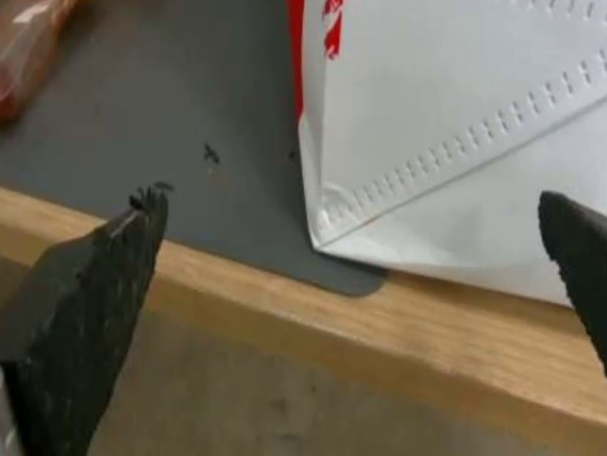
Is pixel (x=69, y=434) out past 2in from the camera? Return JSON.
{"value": true}
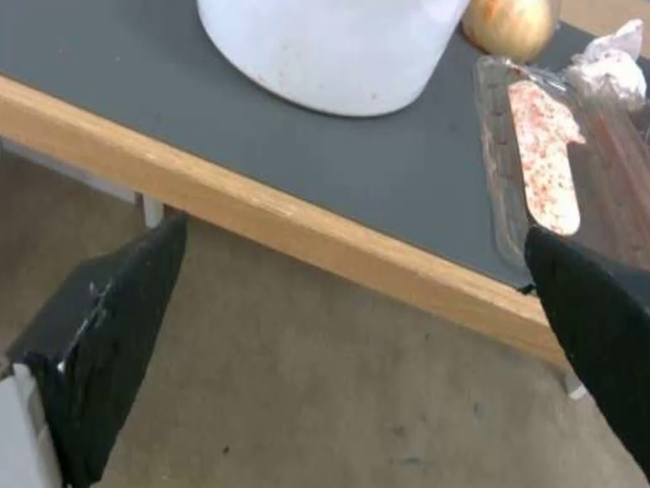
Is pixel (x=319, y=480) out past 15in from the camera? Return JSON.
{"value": true}
